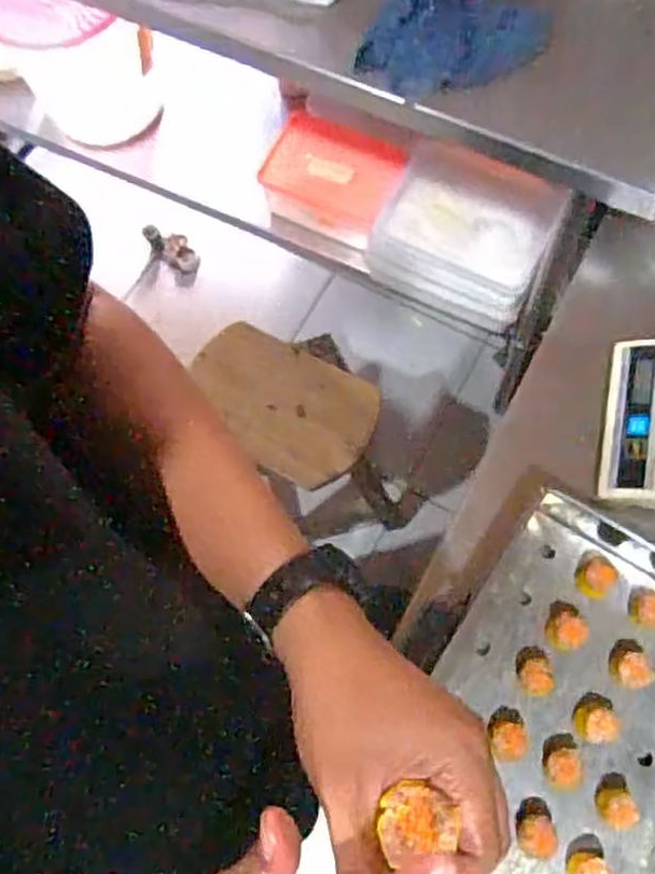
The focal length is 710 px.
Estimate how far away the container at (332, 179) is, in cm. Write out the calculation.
Edge pixels: (269, 151), (390, 202)
Actual size ≈ 23.3 cm
Apparent size = √((390 - 269)² + (202 - 151)²) = 131 px
Distance = focal length × actual size / apparent size = 710 × 23.3 / 131 = 126.3 cm
